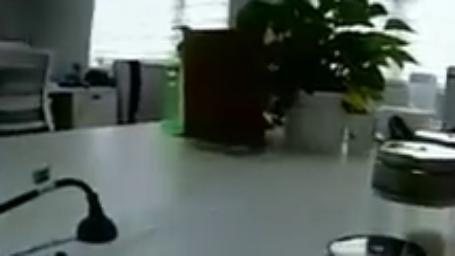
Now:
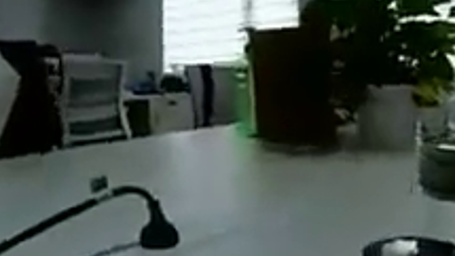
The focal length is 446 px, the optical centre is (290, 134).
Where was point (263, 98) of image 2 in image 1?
[193, 97]
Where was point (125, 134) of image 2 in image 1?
[48, 126]
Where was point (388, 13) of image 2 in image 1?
[324, 22]
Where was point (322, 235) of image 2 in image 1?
[258, 236]
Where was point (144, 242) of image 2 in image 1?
[82, 236]
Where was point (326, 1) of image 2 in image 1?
[263, 5]
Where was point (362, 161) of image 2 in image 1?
[291, 164]
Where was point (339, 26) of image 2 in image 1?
[274, 30]
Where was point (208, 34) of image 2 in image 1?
[138, 30]
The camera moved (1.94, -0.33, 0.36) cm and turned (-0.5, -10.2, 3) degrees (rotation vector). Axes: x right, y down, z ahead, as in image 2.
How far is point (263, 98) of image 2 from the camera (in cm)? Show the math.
In image 1: (193, 97)
Lens distortion: small
With the camera's turn undone = (193, 97) rotated by (0.5, 10.2, -3) degrees = (272, 97)
Disparity in x = 272 − 263 = 9 px, too small to triangulate
Estimated depth ≈ 104.8 cm
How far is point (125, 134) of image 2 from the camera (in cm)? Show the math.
In image 1: (48, 126)
Lens distortion: too large to triangulate
Estimated depth ≈ 282.4 cm
